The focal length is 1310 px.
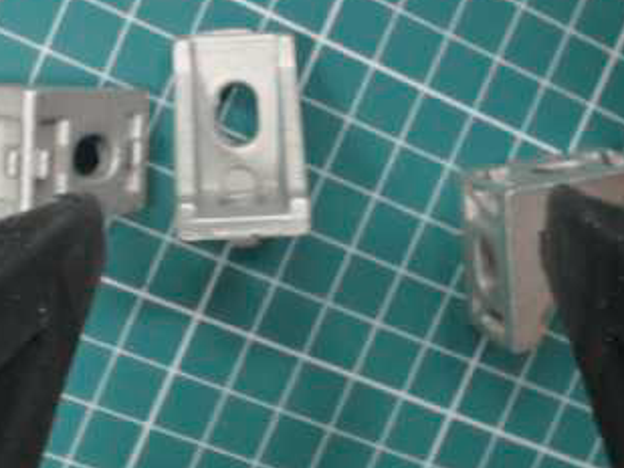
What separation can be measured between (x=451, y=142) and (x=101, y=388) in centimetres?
7.0

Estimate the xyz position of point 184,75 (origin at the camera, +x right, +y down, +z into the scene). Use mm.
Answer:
(-19, -24, 196)

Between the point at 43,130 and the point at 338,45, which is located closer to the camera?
the point at 43,130

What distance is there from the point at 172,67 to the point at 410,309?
0.058m

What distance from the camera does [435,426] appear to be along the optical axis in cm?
22.9

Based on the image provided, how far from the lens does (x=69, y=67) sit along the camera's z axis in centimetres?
19.8

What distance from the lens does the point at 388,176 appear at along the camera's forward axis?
21.6cm

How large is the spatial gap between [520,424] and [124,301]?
7.5 centimetres

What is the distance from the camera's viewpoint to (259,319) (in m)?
0.216

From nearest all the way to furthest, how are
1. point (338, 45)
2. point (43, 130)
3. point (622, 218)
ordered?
point (622, 218) < point (43, 130) < point (338, 45)

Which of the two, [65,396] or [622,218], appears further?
[65,396]

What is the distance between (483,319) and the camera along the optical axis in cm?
22.1

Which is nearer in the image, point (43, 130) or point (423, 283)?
point (43, 130)

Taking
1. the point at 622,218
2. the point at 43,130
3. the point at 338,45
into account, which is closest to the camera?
the point at 622,218

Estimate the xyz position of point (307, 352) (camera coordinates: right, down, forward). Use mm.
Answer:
(-1, 20, 219)

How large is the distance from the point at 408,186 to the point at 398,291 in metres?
0.018

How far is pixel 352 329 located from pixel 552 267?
0.069 m

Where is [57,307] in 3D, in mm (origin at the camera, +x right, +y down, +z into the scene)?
(-27, 8, 139)

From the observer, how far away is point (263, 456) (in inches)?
8.73

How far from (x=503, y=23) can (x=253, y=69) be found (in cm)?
4.4

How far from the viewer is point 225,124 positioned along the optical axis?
20.7 cm

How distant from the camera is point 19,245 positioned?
0.420 feet

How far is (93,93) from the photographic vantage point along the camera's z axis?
0.185 metres
